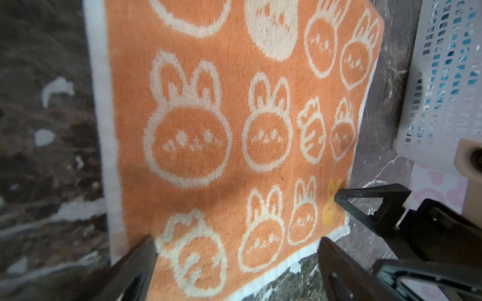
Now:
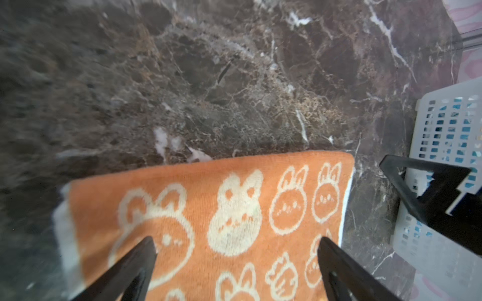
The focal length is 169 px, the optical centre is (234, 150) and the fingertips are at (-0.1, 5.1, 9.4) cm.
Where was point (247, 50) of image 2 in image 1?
out of view
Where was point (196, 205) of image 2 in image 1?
out of view
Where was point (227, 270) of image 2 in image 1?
[263, 71]
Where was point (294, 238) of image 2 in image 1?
[324, 88]
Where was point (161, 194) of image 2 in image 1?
out of view
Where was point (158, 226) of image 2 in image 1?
out of view
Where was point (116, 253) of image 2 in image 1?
out of view
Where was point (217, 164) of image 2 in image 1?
out of view
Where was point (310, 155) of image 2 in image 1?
out of view
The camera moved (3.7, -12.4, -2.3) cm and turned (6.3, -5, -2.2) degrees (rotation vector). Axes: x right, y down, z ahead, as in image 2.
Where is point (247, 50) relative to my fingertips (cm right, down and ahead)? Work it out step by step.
Match in image 1: out of view, so can't triangulate
Estimated depth ≈ 13.0 cm
Right of the camera ≈ 1.0 cm
Down from the camera ≈ -7.2 cm
Offset = (right, down, depth) − fingertips = (1.0, -7.2, 13.0) − (-0.1, 5.1, 9.4) = (1.1, -12.3, 3.6) cm
If I closed now, would that point be between the fingertips? no
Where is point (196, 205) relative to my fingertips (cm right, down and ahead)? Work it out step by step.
Match in image 1: out of view, so can't triangulate
Estimated depth ≈ 11.6 cm
Right of the camera ≈ -2.6 cm
Down from the camera ≈ 3.5 cm
Offset = (right, down, depth) − fingertips = (-2.6, 3.5, 11.6) − (-0.1, 5.1, 9.4) = (-2.5, -1.6, 2.2) cm
If I closed now, would that point be between the fingertips? no
